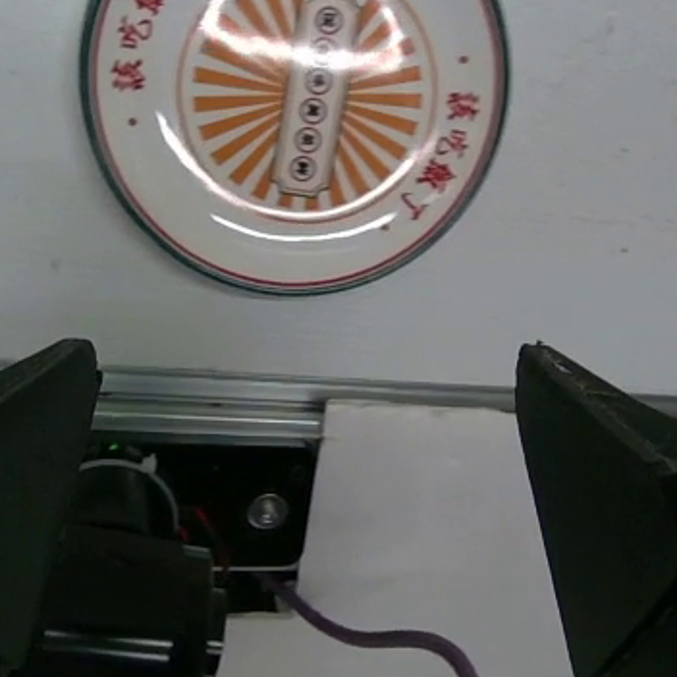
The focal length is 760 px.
forward distance from the gripper tips along the tool axis to the sunburst plate located at (296, 72): 0.19 metres
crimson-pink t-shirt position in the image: not found
metal rail (x, y): (498, 394)
